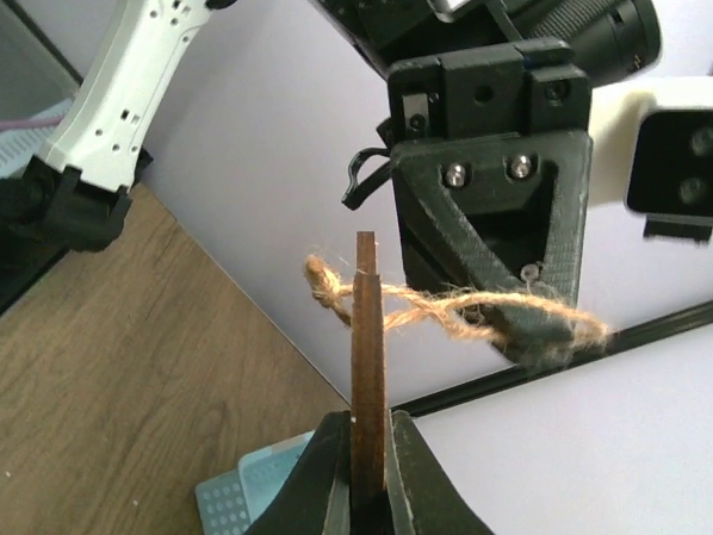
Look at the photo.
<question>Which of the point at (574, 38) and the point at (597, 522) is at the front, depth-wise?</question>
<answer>the point at (574, 38)</answer>
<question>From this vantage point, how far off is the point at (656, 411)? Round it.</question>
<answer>~0.78 m</answer>
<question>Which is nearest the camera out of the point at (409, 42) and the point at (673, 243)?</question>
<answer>the point at (409, 42)</answer>
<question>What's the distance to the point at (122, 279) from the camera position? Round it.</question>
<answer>~0.59 m</answer>
